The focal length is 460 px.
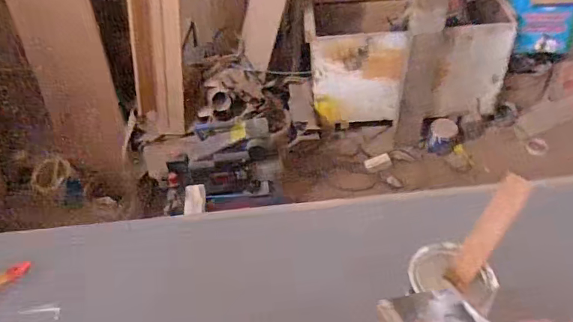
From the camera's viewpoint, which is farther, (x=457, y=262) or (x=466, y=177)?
(x=466, y=177)

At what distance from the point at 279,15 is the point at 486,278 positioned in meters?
1.514

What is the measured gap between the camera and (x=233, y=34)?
197.5 cm

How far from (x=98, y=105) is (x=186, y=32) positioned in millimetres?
480

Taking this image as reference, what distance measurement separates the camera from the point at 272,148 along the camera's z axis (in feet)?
5.385

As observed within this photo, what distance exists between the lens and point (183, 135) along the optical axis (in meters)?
1.963

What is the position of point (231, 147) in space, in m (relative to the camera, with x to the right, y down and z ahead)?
(-0.186, -0.044, 1.559)

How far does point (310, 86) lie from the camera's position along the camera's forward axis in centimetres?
201.0

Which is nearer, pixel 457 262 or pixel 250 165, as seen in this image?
pixel 457 262

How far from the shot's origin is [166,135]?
194.8cm

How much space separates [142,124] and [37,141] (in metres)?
0.485

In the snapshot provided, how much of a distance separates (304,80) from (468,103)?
71.0 centimetres

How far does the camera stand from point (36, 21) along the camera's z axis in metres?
1.728

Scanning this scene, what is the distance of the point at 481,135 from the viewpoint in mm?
2016

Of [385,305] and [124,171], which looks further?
[124,171]

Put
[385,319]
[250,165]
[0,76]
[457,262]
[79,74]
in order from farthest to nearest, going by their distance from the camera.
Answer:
[0,76] → [79,74] → [250,165] → [457,262] → [385,319]

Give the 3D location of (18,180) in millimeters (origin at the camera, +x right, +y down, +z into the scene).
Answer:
(-1137, 81, 1958)

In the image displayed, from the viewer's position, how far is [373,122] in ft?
6.811

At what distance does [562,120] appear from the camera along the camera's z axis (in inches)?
83.64

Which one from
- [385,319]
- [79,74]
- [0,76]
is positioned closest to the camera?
[385,319]

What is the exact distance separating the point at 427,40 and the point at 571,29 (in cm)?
66.0

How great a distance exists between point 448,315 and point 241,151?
46.41 inches

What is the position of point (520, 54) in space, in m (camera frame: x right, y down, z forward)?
(1.013, -0.462, 1.996)
